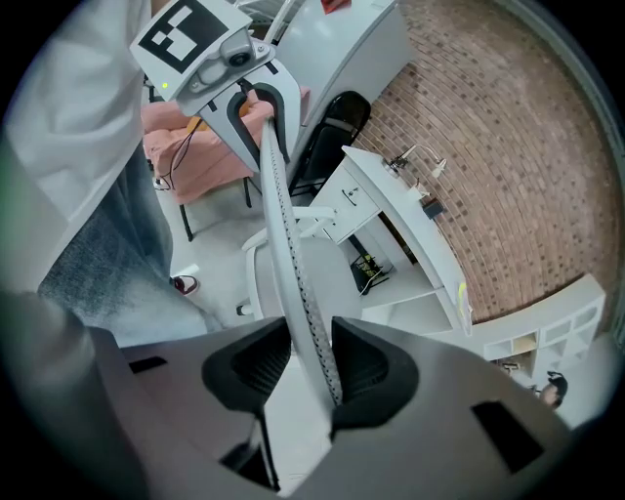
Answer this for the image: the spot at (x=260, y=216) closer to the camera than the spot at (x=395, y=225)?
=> no
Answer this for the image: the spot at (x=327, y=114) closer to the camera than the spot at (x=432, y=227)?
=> yes
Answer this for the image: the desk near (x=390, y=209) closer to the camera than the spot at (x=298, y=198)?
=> yes
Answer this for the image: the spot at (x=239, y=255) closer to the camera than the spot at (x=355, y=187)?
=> no
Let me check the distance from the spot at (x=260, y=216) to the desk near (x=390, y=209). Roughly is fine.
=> approx. 0.92 metres
